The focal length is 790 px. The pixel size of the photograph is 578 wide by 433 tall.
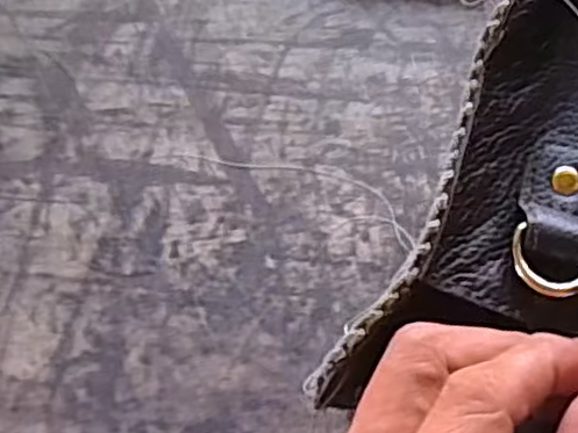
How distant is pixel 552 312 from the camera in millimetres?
216

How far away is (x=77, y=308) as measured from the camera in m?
0.504

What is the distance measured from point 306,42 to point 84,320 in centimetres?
23.2

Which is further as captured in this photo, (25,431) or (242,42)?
(242,42)

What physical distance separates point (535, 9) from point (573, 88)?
2.9 cm

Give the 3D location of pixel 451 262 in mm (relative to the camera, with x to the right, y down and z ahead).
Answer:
(45, 13, 216)

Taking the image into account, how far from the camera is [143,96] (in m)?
0.563

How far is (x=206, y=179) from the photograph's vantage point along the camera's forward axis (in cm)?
52.4

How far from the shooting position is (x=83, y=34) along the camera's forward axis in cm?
59.8

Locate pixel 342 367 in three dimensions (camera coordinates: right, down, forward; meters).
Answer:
(0.014, 0.039, 0.210)

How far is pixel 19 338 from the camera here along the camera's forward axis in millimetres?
504

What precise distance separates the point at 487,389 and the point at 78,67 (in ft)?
1.549

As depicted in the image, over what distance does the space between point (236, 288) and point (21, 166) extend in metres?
0.177

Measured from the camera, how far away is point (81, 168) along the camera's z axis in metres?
0.546

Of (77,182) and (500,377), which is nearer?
(500,377)

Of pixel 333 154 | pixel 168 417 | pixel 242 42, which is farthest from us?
pixel 242 42

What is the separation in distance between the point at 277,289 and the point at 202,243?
2.38 inches

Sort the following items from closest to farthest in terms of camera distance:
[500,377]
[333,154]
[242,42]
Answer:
[500,377], [333,154], [242,42]

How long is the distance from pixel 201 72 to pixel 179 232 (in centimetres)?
12.3

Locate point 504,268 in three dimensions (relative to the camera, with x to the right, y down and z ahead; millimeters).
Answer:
(61, 15, 220)

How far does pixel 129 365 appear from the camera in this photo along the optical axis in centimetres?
48.0

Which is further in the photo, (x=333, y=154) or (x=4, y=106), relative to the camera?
(x=4, y=106)

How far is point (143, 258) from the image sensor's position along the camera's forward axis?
0.508 meters
